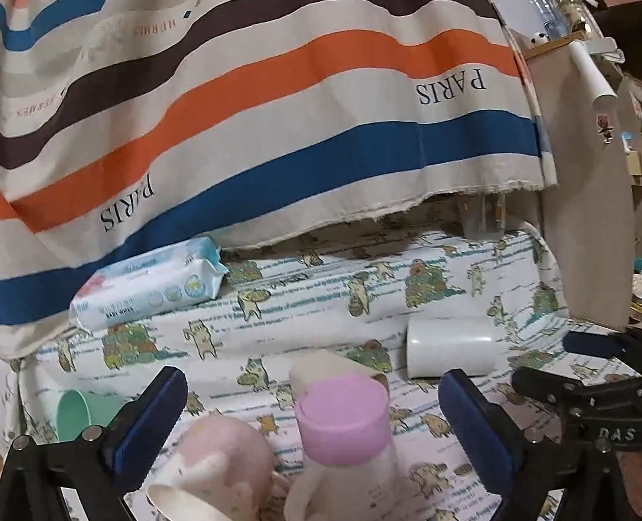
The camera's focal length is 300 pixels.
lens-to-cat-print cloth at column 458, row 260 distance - 404 millimeters
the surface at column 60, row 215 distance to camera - 292 millimeters
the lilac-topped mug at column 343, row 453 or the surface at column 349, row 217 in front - the lilac-topped mug at column 343, row 453
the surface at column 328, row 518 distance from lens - 165 millimeters
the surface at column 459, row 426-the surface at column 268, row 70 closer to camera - the surface at column 459, row 426
